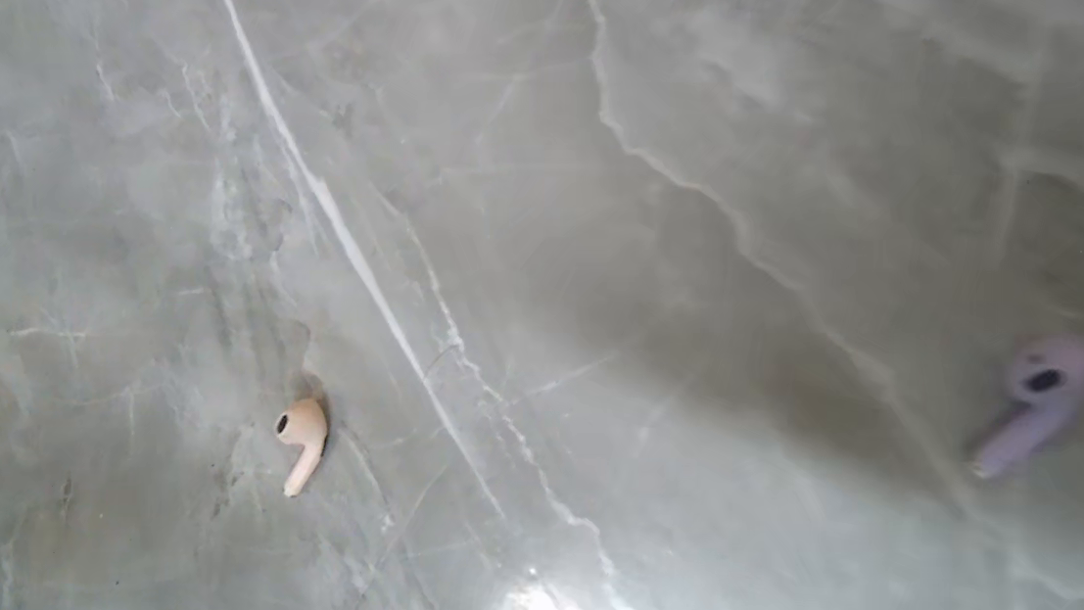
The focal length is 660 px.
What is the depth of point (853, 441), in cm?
16.3
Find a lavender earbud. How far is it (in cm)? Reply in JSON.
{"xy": [1053, 371], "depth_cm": 13.8}
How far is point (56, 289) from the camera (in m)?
0.279
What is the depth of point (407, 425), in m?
0.212
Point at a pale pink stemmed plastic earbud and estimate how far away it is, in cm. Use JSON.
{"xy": [302, 425], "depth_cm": 21.4}
